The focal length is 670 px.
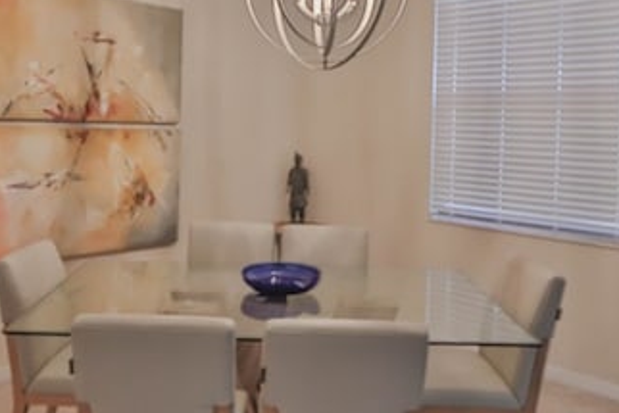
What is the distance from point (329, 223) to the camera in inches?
187

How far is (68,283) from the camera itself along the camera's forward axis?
107 inches

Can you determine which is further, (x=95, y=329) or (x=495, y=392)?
(x=495, y=392)

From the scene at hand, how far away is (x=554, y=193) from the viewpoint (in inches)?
150

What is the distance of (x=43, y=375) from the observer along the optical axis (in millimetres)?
2464

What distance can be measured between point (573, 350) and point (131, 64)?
2.91 m

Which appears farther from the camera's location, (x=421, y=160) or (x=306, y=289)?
(x=421, y=160)

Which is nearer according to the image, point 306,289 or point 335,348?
point 335,348

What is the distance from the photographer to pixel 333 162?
4738 mm

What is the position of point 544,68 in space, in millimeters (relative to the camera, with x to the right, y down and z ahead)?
(1287, -769, 3762)

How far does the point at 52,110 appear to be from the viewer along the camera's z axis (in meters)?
3.43

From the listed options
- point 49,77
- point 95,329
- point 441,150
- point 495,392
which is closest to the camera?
point 95,329

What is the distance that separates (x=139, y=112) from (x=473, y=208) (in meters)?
2.08

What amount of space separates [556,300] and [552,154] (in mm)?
1540

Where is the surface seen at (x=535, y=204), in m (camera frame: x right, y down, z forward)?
(1.26, -0.02, 3.90)

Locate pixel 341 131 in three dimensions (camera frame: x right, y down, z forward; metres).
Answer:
(0.21, -0.53, 4.69)

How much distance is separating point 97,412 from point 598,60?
2992 mm

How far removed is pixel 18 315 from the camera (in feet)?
7.79

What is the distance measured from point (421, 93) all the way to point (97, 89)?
6.56 feet

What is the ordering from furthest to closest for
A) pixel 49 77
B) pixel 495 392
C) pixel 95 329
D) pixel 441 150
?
pixel 441 150 > pixel 49 77 > pixel 495 392 > pixel 95 329

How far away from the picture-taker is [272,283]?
8.41 ft

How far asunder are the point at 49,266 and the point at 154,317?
3.78ft

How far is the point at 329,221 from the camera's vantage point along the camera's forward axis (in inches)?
188
